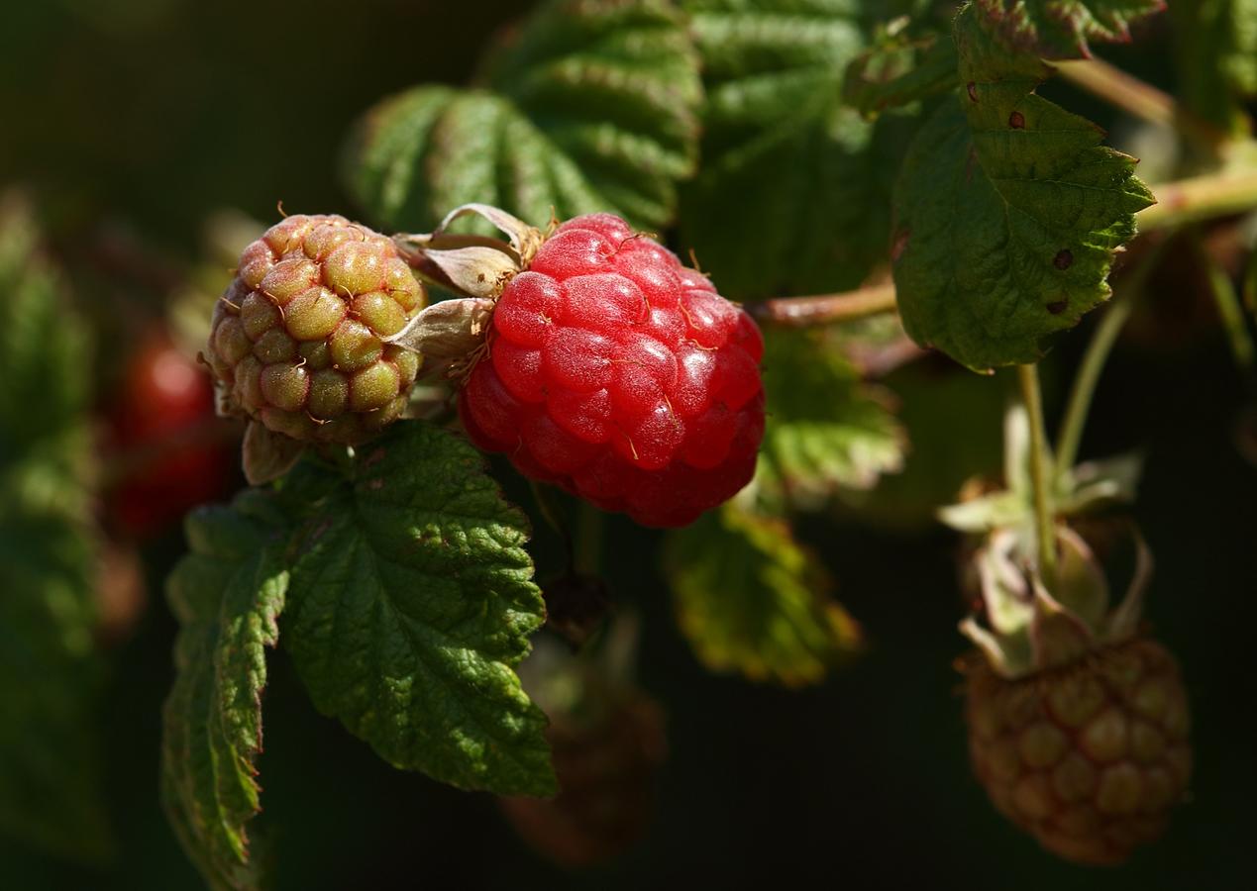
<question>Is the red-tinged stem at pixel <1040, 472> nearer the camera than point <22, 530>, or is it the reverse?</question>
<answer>red-tinged stem at pixel <1040, 472></answer>
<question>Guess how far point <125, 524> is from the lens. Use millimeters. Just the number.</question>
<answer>205</answer>
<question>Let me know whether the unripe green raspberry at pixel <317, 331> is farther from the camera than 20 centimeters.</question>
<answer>No</answer>
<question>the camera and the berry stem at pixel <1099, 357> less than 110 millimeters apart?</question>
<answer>No</answer>
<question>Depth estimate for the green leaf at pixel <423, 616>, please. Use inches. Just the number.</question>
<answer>4.9</answer>
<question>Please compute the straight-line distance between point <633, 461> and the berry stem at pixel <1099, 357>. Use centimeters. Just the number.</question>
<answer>4.5</answer>
